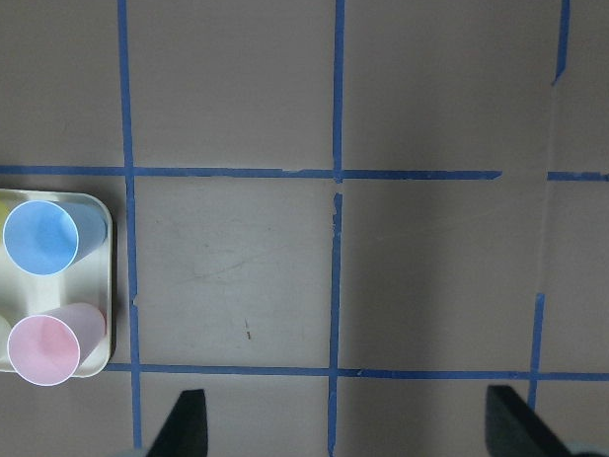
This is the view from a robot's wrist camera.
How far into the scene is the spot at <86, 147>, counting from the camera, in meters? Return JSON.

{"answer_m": 0.530}

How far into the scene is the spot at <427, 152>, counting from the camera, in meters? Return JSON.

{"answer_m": 0.518}

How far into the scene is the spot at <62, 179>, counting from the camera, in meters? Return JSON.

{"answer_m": 0.535}

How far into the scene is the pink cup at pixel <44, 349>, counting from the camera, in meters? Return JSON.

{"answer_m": 0.516}

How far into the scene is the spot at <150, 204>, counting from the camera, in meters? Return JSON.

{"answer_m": 0.536}

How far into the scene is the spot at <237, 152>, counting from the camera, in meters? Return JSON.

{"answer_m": 0.525}

